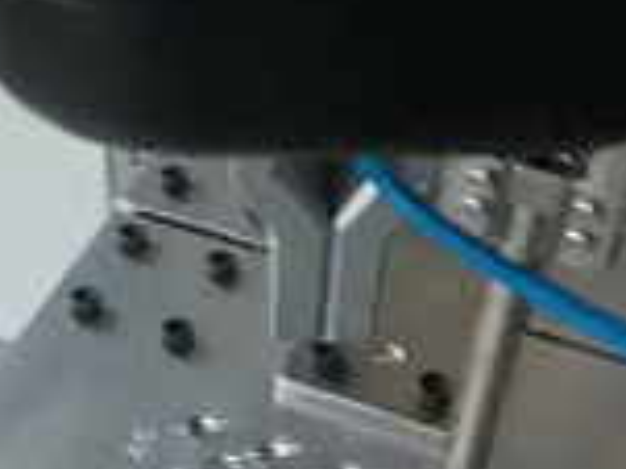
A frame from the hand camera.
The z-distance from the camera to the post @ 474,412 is 0.27 m.
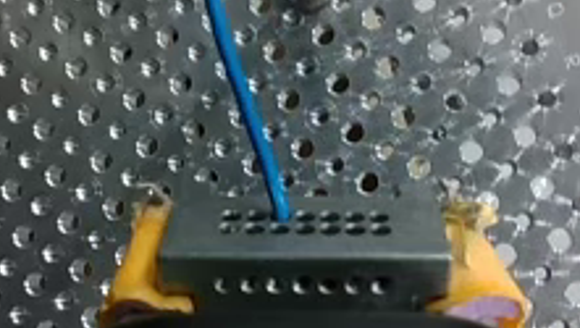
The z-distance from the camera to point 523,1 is 0.29 m.
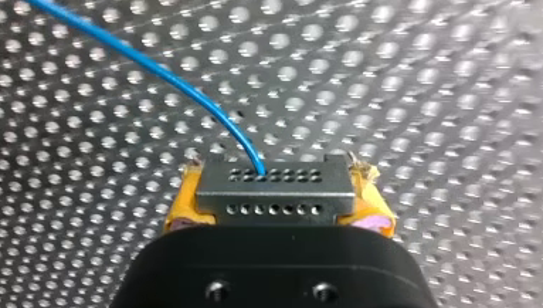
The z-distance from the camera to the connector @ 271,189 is 0.12 m.
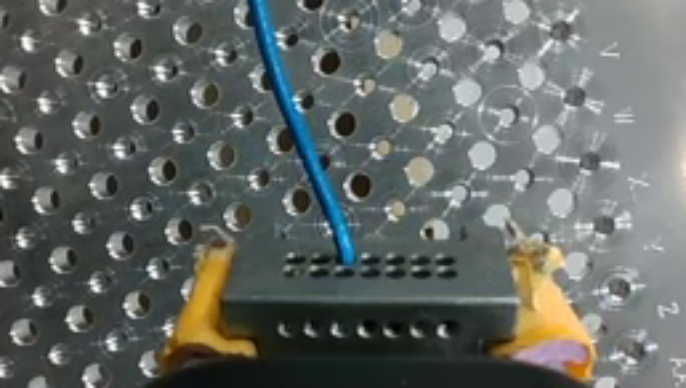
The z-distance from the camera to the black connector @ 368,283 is 0.11 m.
